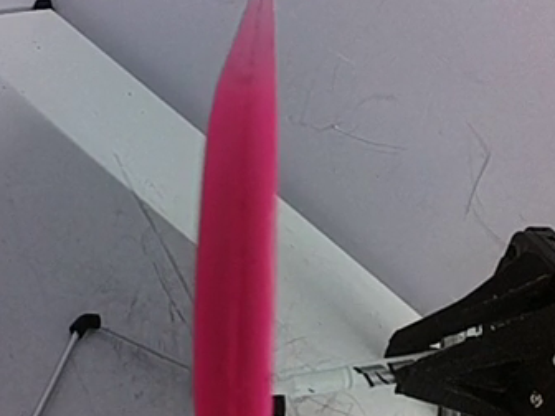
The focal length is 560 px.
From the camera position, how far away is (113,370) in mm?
366

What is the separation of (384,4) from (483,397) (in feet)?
1.769

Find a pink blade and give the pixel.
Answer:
[238,294]

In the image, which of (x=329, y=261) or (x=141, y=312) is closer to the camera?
(x=141, y=312)

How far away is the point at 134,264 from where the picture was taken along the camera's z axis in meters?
0.460

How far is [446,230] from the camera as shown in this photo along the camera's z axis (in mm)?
707

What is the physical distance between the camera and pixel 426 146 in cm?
68.1

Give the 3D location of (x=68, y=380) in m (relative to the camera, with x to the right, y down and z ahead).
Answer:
(-0.134, 0.113, 0.337)

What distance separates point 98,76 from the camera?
0.657m

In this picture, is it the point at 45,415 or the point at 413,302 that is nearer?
the point at 45,415

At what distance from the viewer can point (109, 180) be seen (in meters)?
0.525

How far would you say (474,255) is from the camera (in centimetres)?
70.6

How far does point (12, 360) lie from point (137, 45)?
54.2 centimetres

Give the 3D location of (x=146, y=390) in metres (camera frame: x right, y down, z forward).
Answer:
(-0.090, 0.128, 0.371)

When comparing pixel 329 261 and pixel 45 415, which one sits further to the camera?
pixel 329 261

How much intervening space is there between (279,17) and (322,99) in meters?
0.118

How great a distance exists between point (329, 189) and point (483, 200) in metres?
0.200

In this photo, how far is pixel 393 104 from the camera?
678mm
